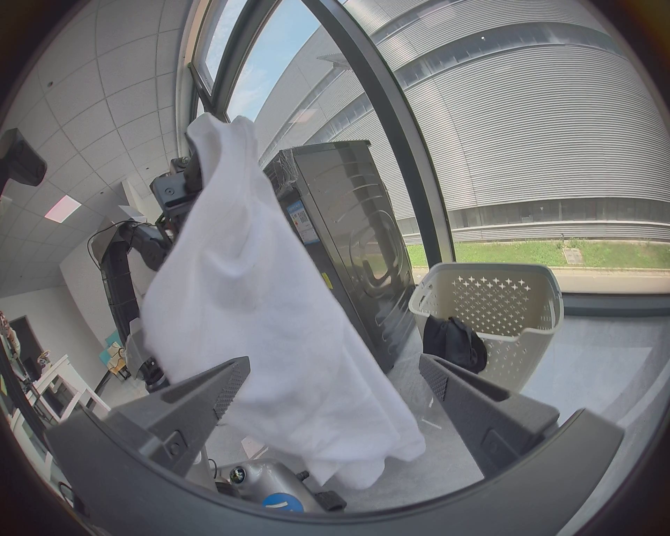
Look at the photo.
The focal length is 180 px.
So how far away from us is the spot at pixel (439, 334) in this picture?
Approximately 38.4 cm.

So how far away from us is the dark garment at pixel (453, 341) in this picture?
Approximately 33.9 cm.

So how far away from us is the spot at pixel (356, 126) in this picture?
Approximately 70.9 cm.

